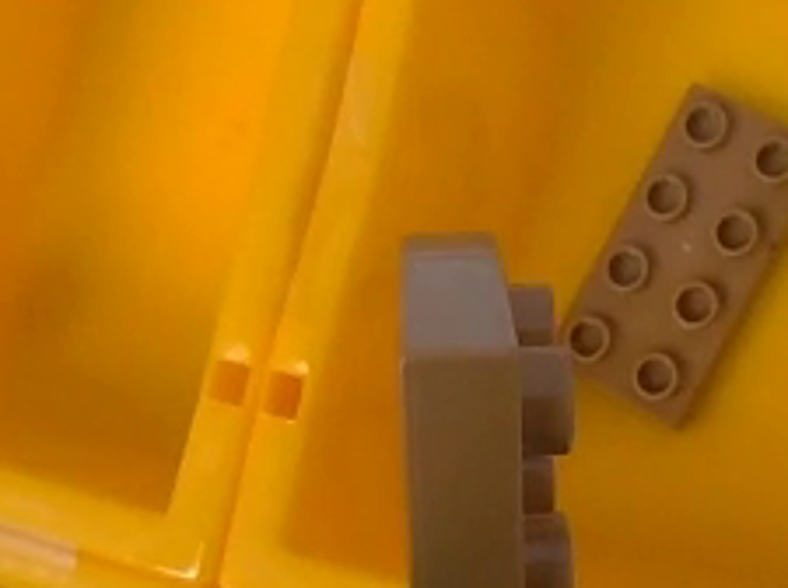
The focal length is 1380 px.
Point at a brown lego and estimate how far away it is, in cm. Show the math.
Location: (730, 176)
Endpoints: (613, 388), (765, 116)
Apparent span = √((765 - 613)² + (388 - 116)²) = 312 px
Actual span ≈ 6.2 cm
Distance from the camera = focal length · actual span / apparent span = 1380 · 6.2 / 312 = 27.4 cm
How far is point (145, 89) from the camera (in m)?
0.320
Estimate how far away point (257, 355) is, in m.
0.226
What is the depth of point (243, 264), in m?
0.227
